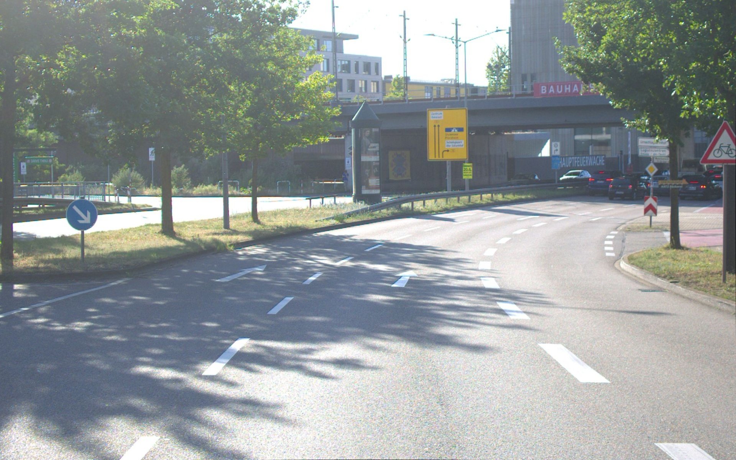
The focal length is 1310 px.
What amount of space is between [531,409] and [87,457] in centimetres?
361

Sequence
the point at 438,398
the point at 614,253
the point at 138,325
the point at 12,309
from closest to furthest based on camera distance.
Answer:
1. the point at 438,398
2. the point at 138,325
3. the point at 12,309
4. the point at 614,253

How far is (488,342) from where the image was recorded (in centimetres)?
1456

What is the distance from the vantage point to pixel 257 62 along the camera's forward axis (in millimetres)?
36752

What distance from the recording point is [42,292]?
788 inches

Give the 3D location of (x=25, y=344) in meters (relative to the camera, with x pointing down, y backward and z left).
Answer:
(1.22, -13.50, 3.50)

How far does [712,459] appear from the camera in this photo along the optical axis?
803cm

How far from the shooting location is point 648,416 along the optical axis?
965 cm

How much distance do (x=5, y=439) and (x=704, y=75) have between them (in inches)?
738

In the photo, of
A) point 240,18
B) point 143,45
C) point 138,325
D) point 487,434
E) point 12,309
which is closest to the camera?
point 487,434

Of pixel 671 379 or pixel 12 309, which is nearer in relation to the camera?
pixel 671 379

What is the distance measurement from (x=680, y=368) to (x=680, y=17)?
39.0ft

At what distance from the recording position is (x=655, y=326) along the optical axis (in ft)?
54.6

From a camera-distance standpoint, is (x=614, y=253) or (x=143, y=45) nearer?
(x=143, y=45)

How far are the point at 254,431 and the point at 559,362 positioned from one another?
4.88 metres

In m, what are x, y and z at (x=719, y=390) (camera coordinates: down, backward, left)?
(1.36, -10.88, -2.93)

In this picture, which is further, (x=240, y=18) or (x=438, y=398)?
(x=240, y=18)

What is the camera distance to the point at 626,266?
102 feet

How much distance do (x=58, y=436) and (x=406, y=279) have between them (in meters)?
16.6

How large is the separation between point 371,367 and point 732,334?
229 inches

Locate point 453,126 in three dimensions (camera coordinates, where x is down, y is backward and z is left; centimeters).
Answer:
(-570, -7645, -510)

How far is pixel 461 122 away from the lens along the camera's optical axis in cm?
7625

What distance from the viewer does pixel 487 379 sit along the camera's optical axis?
1153 cm
